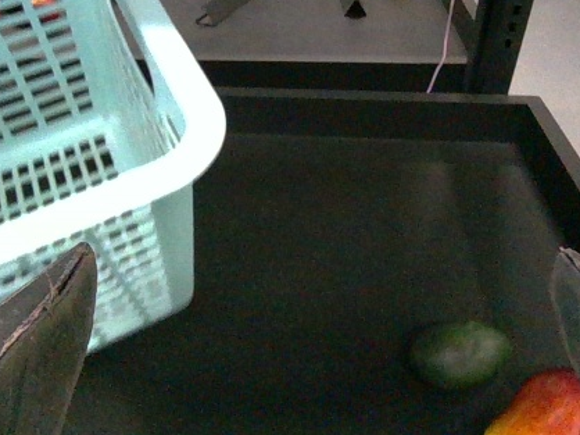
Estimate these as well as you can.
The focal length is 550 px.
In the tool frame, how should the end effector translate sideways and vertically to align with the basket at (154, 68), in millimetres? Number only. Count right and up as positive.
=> -70, -36
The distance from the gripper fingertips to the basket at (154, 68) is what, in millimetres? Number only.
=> 197
